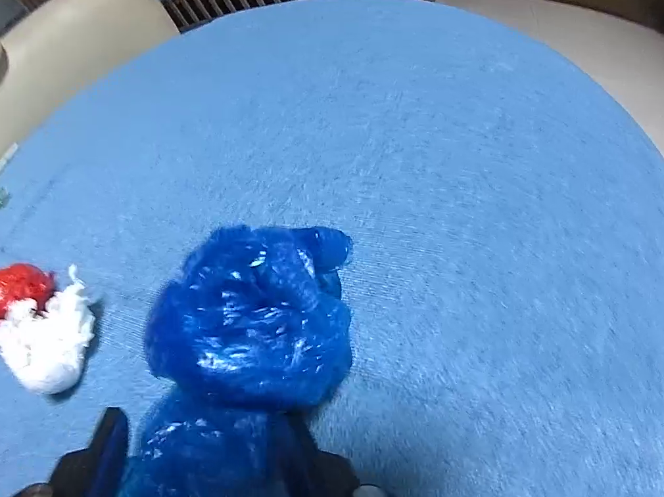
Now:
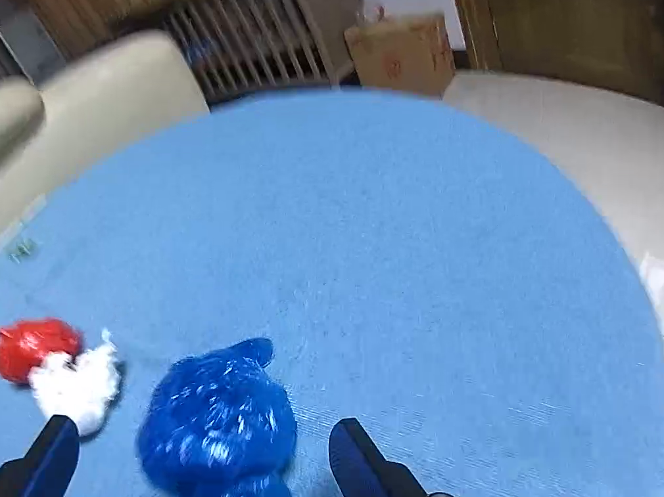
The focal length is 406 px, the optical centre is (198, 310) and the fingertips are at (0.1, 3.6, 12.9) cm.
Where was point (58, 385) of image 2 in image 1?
[25, 337]
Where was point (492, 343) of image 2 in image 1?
[538, 246]
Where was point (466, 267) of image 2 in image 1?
[491, 159]
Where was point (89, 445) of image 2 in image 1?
[67, 402]
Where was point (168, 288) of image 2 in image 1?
[144, 213]
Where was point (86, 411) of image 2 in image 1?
[59, 363]
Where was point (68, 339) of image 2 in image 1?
[38, 284]
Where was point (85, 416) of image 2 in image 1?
[58, 369]
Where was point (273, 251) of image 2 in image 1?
[259, 160]
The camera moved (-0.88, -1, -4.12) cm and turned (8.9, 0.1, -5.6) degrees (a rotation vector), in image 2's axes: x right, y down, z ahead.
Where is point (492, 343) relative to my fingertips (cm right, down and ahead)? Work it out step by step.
Same point in image 1: (538, 246)
Lens distortion: too large to triangulate
Depth ≈ 16.6 cm
Right of the camera ≈ 14.9 cm
Down from the camera ≈ 1.7 cm
From the fingertips = (right, down, depth) - fingertips = (14.9, 1.7, 16.6) - (0.1, 3.6, 12.9) = (14.8, -1.9, 3.7) cm
Between the fingers? no
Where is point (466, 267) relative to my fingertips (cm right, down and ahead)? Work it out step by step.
Same point in image 1: (491, 159)
Lens distortion: too large to triangulate
Depth ≈ 20.3 cm
Right of the camera ≈ 16.0 cm
Down from the camera ≈ -2.6 cm
From the fingertips = (right, down, depth) - fingertips = (16.0, -2.6, 20.3) - (0.1, 3.6, 12.9) = (15.9, -6.2, 7.4) cm
Between the fingers? no
